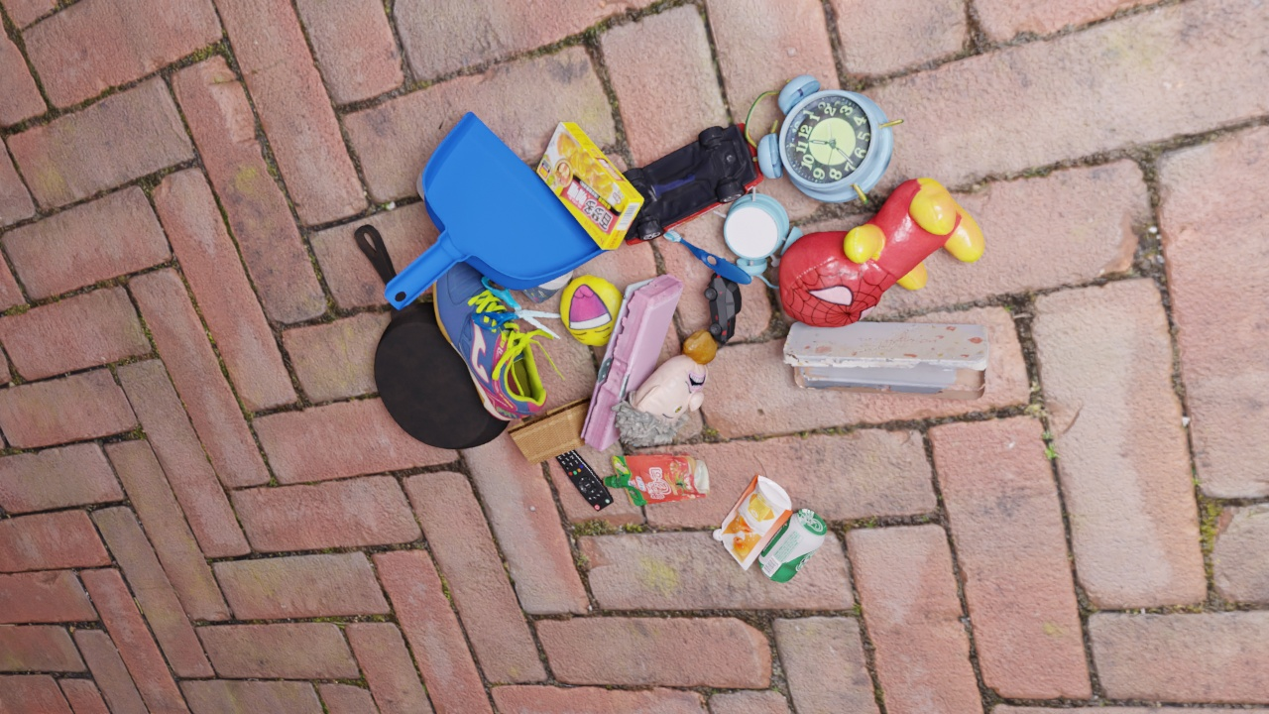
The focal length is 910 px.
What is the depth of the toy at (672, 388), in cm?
112.8
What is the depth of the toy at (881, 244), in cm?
97.5
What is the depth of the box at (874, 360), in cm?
103.0
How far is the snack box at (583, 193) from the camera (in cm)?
107.7
